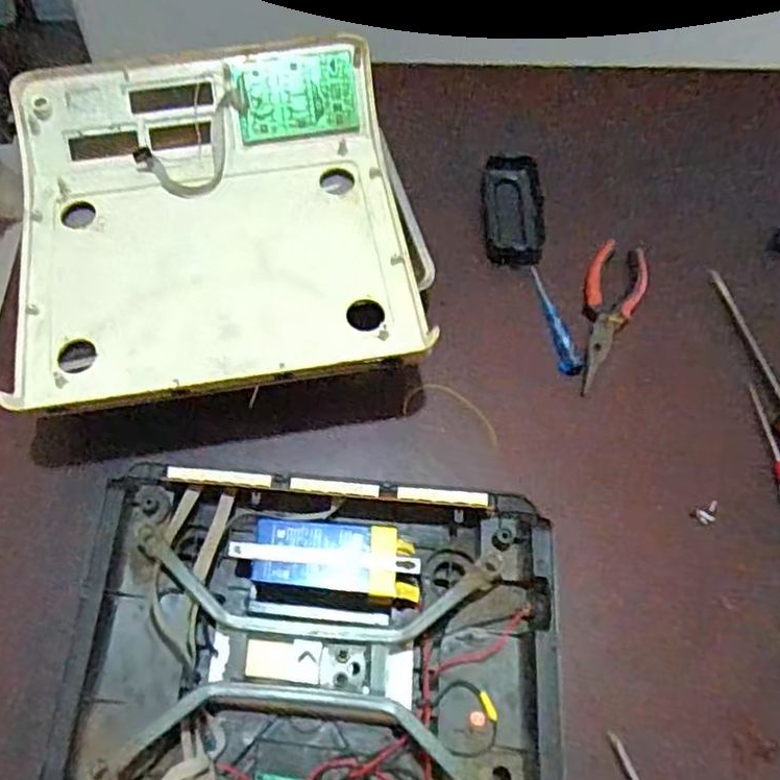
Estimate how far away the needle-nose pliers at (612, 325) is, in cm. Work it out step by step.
Edge pixels: (629, 251), (589, 392)
Real size parallel to the image plane ≈ 13.1 cm
Apparent size = sqrt((629 - 589)^2 + (392 - 251)^2) = 147 px
Focal length ≈ 700 px
Depth = focal length * real size / apparent size = 700 * 13.1 / 147 = 62.4 cm
